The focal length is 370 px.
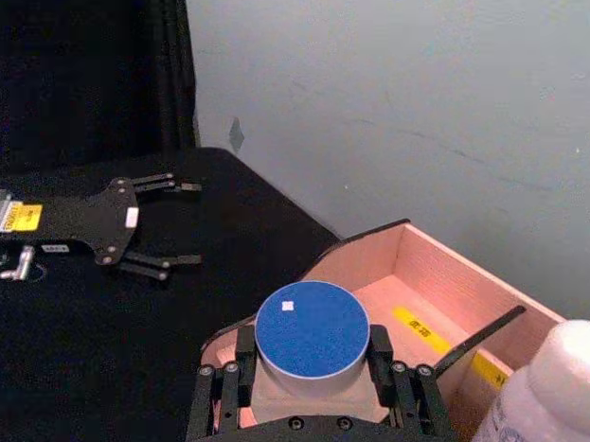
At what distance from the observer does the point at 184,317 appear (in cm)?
39.3

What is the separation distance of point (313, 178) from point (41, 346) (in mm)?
392

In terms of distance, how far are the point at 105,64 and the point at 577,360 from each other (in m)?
0.886

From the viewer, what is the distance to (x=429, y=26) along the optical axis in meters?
0.341

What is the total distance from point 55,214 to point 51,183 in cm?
44.9

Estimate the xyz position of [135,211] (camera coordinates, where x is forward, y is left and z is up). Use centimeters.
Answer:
(30.8, 13.2, 0.8)

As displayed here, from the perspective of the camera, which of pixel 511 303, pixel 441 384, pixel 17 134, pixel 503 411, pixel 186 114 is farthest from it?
pixel 186 114

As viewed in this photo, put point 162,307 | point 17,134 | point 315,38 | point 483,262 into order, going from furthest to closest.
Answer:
point 17,134, point 315,38, point 162,307, point 483,262

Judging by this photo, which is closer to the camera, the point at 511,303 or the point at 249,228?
the point at 511,303

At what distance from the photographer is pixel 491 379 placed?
212 millimetres

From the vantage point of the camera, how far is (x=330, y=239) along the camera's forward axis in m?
0.539

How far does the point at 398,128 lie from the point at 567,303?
226 millimetres

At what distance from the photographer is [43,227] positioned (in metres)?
0.282

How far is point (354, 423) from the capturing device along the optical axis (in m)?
0.101

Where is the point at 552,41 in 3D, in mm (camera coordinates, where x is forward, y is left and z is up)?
(264, -184, 129)

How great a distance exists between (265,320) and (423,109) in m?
0.302

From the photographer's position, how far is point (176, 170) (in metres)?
0.710

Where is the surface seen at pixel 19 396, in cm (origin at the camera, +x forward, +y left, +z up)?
(30.9, 23.1, -14.7)

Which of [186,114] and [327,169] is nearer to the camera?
[327,169]

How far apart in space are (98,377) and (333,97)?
0.402 metres

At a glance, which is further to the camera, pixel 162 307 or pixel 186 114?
pixel 186 114

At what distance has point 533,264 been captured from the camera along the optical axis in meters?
0.318

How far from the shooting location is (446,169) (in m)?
0.367
